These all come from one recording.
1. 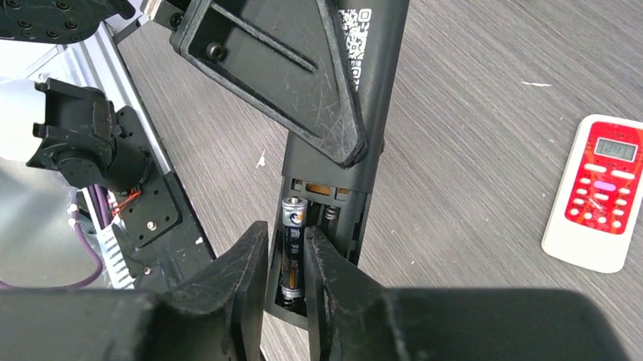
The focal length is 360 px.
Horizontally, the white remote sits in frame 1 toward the right.
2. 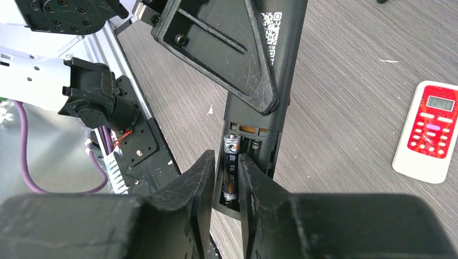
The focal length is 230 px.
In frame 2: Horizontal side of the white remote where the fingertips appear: left
